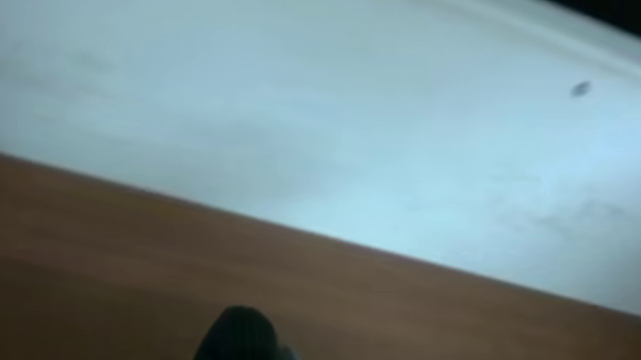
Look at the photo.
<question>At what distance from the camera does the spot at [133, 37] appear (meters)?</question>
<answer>roughly 0.587 m</answer>
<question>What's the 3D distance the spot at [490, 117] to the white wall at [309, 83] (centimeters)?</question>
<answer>roughly 22.4 cm</answer>
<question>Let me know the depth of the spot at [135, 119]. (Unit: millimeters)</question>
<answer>roughly 654 mm</answer>
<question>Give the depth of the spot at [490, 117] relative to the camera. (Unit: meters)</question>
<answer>roughly 0.707 m</answer>
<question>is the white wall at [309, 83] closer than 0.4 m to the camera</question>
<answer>no</answer>
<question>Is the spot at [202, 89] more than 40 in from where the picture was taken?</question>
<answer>no</answer>
